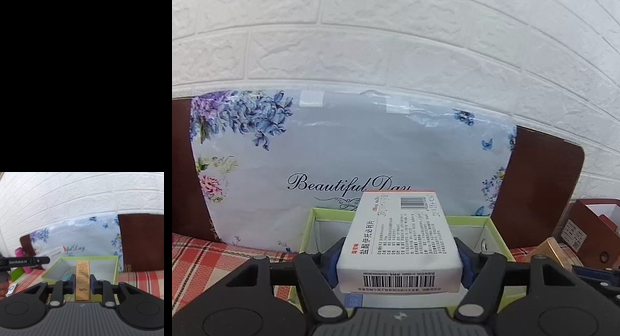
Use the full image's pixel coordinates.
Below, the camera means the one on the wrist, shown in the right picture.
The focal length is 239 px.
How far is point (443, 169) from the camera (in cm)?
33.4
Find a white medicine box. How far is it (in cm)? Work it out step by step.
Pixel: (400, 239)
Edge pixels: (344, 243), (455, 243)
Apparent size = 455 − 344 = 111 px
Physical size ≈ 6.3 cm
Distance from the camera = focal length × physical size ÷ apparent size = 239 × 6.3 ÷ 111 = 13.6 cm
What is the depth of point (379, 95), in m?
0.29
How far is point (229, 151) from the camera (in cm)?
26.2
